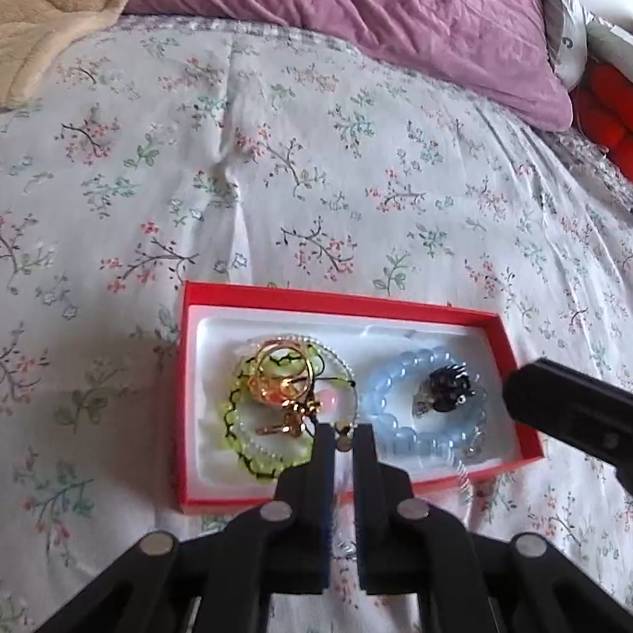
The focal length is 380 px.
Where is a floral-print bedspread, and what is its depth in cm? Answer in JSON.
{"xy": [30, 245], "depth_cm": 17.7}
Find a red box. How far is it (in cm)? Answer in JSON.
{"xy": [231, 295], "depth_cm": 16.7}
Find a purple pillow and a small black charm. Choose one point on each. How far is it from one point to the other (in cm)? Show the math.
Purple pillow: at (480, 28), depth ~ 45.5 cm
Small black charm: at (449, 385), depth ~ 19.6 cm
Gap across the image ~ 57.8 cm
Depth gap = 45.5 - 19.6 = 25.9 cm
Distance = sqrt(gap across the image**2 + depth gap**2) = sqrt(57.8**2 + 25.9**2) = 63.3 cm
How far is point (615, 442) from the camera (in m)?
0.079
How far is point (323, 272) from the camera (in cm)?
25.3
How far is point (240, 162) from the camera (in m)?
0.262
